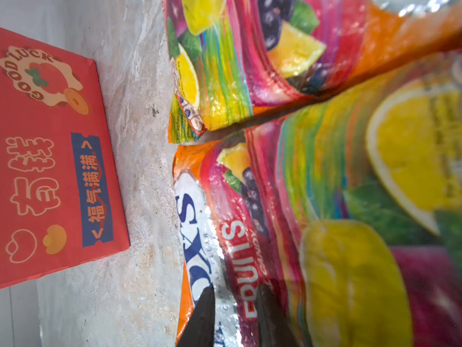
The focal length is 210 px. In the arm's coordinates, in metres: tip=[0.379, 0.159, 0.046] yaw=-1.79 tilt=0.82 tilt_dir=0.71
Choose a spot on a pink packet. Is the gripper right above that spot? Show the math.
Pink packet: at (255, 40)
Going straight down, the gripper lands at: (232, 298)
Offset right in the picture: about 0.016 m
Offset up in the picture: about 0.099 m
Picture right, in the arm's axes = (cos(yaw), sin(yaw)) = (cos(-1.79), sin(-1.79)) = (-0.217, -0.976)
Picture up, in the arm's axes = (-sin(yaw), cos(yaw)) = (0.976, -0.217)
Move = offset right * picture right + offset up * picture up = 0.016 * (-0.217, -0.976) + 0.099 * (0.976, -0.217) = (0.093, -0.037) m
New position = tip + move = (0.379, 0.159) + (0.093, -0.037) = (0.472, 0.122) m
Length of the move = sqrt(0.093^2 + (-0.037)^2) = 0.100 m
Lined up (within 0.02 m)? 0.100 >= 0.02, so no
